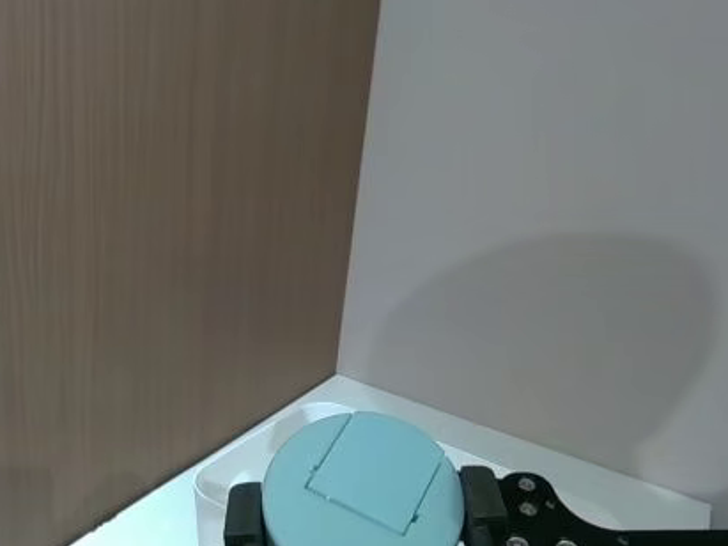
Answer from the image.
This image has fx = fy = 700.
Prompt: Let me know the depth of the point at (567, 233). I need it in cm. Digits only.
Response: 78.3

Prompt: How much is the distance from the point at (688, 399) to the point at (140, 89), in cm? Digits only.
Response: 63.7

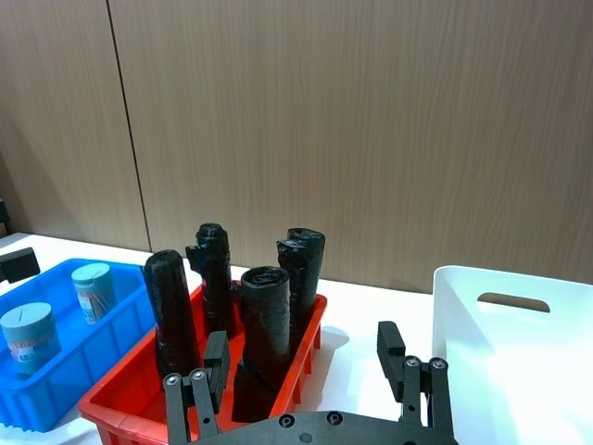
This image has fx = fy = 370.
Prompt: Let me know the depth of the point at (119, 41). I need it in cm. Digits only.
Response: 60.6

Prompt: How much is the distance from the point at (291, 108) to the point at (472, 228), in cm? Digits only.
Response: 32.9

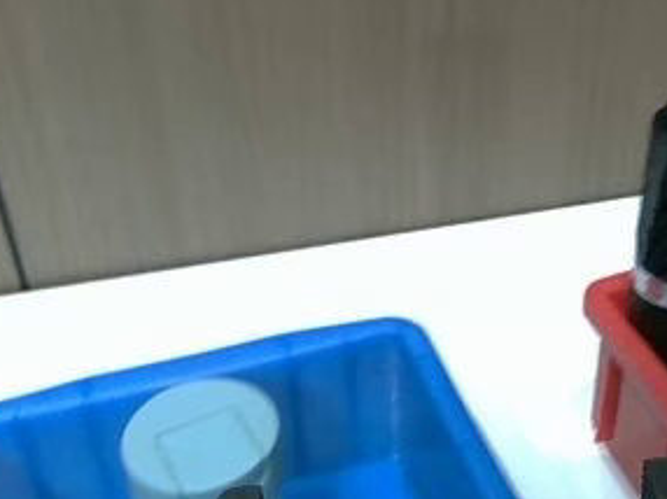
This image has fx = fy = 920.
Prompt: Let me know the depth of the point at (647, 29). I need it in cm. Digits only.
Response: 49.2

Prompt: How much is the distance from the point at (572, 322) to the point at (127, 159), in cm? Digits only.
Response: 23.6

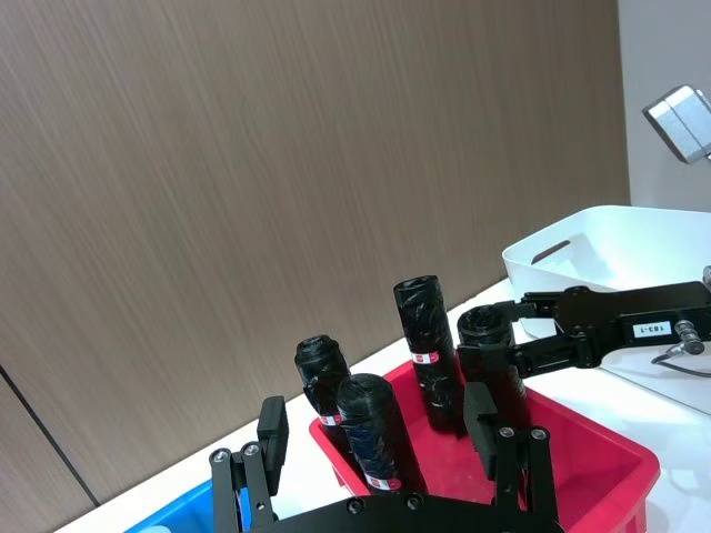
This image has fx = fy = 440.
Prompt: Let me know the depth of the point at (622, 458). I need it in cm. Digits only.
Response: 30.4

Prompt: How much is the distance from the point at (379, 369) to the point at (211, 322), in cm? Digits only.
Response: 23.3

